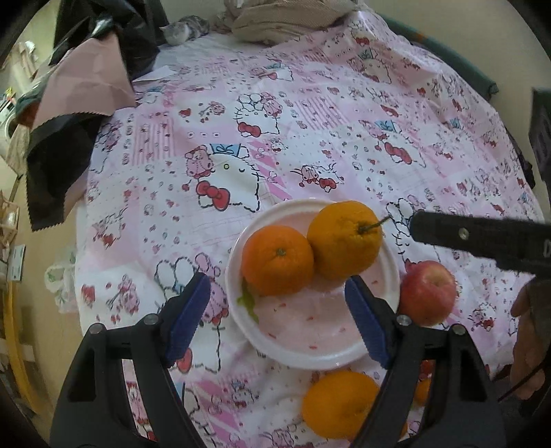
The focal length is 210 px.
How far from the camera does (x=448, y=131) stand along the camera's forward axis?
1.321 ft

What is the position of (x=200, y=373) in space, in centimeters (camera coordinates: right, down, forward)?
(-8.0, 16.0, 16.9)

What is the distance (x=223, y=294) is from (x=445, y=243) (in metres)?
0.211

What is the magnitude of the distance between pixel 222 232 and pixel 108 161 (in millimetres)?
263

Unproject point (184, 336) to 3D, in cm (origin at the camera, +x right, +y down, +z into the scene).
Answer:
(-3.9, 4.9, 7.4)

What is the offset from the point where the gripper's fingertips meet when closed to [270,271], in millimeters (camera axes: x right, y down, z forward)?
(-5, 6, 40)

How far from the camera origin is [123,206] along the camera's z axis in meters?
0.253

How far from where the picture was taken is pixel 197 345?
188 mm

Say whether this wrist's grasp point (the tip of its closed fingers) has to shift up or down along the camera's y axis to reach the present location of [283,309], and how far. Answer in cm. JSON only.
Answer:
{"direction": "down", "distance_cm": 6.4}

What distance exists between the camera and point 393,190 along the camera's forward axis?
0.305 m

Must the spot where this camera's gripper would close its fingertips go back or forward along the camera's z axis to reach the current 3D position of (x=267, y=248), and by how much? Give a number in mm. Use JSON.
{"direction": "forward", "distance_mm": 44}

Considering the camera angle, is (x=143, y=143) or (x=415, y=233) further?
(x=143, y=143)

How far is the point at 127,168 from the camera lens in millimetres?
283

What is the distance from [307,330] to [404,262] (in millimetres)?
165

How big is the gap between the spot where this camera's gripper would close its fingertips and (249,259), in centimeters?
5.9

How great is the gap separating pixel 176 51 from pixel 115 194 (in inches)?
31.86

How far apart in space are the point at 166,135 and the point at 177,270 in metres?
0.246

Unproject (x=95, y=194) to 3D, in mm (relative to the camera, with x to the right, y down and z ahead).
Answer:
(-301, -43, 254)

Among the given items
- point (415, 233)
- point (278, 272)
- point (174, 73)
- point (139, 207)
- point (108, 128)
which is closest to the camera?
point (415, 233)

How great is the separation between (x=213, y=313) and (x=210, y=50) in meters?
0.895

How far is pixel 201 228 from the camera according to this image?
0.254 meters

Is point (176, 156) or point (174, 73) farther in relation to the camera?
point (174, 73)

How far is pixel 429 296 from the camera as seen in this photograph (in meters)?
0.175

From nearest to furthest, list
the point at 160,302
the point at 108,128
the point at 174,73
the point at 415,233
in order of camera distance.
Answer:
the point at 415,233
the point at 160,302
the point at 108,128
the point at 174,73

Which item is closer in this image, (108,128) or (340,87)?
(108,128)

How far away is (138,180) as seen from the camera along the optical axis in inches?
10.80

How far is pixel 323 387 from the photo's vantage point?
15.1 centimetres
